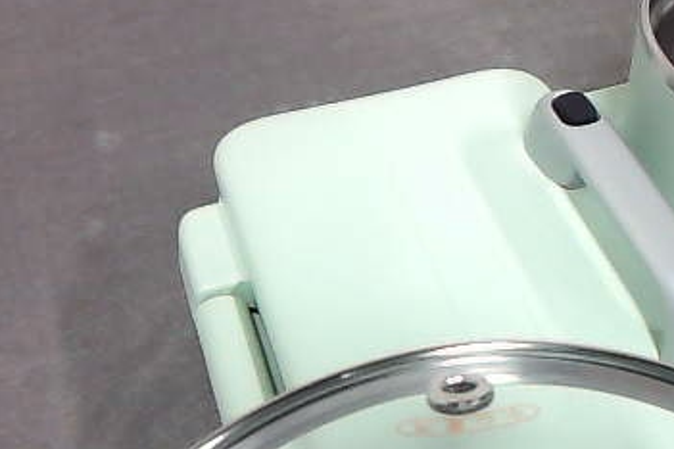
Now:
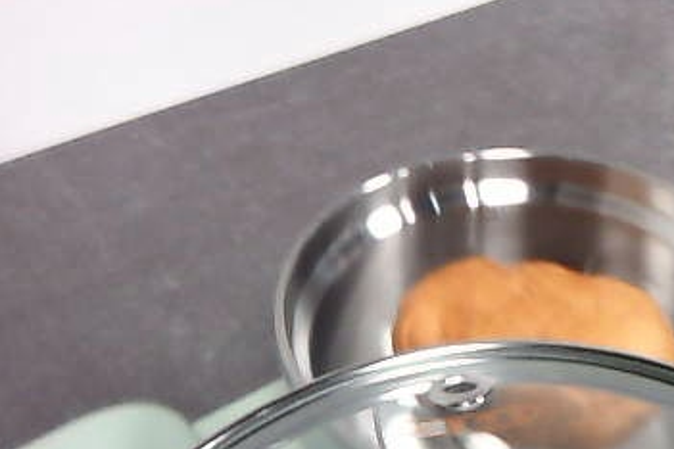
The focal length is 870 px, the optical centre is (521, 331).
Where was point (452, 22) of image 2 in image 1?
out of view
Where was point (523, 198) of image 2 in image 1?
out of view
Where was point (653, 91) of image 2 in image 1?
out of view
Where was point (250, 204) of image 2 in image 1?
out of view
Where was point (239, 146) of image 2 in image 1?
out of view
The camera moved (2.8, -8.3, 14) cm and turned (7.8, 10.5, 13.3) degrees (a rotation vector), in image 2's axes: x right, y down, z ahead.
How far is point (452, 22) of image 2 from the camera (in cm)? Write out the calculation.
Same point in image 1: out of view, so can't triangulate
Depth by eye ~ 70.8 cm
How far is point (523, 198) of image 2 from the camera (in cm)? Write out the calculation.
Same point in image 1: out of view, so can't triangulate
Depth by eye ~ 32.7 cm
